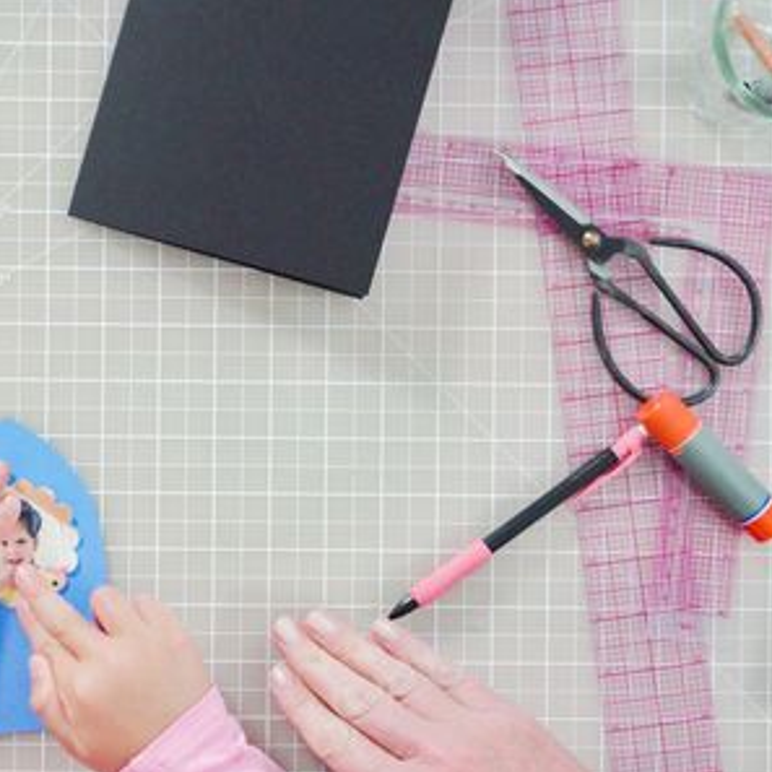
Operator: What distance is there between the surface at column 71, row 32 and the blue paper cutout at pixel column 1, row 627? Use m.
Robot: 0.29 m.
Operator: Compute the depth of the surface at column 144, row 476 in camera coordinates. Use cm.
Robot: 108 cm.
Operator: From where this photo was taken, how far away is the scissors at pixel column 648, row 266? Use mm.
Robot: 1057 mm.
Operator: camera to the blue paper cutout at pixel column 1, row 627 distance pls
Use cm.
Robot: 107 cm.
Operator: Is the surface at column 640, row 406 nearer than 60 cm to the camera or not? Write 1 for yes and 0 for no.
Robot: 0
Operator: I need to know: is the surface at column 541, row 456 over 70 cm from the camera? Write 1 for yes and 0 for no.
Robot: 1
